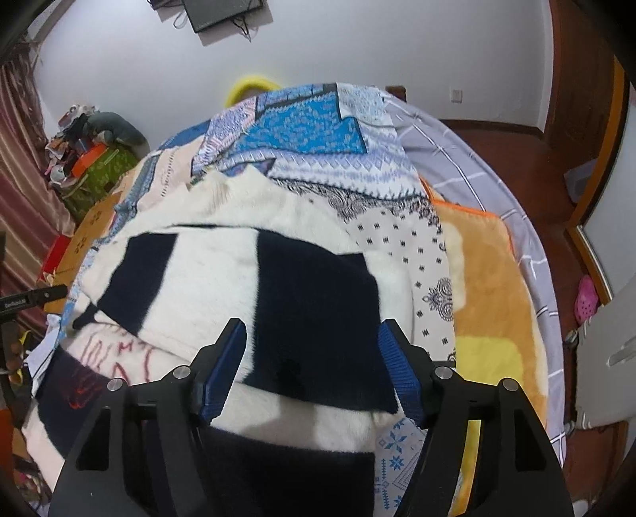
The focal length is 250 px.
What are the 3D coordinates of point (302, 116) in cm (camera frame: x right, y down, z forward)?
(-1.8, -34.5, 49.9)

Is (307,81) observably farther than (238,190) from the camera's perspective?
Yes

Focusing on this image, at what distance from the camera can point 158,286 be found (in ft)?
0.65

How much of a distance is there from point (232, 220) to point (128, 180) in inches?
28.11

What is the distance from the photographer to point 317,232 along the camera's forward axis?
25.7cm

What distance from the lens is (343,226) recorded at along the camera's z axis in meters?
0.27

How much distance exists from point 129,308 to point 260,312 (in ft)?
0.45

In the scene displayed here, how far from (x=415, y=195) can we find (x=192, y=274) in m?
0.28

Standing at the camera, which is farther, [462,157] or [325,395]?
[462,157]

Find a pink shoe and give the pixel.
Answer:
[588,298]

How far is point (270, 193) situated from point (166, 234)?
13.0 cm

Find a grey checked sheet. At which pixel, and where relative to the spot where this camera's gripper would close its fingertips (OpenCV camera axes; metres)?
(477,159), offset (0.306, -0.230, 0.215)

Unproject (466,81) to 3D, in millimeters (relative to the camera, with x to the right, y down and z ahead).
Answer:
(1002, -1168, 992)

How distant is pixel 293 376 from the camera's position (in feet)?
0.48

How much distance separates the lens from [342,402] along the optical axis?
14.3 centimetres

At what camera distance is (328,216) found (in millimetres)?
271

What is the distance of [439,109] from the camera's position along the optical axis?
3.947ft

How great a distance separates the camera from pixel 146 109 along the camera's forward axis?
1.12 meters

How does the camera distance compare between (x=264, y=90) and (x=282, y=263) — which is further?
(x=264, y=90)
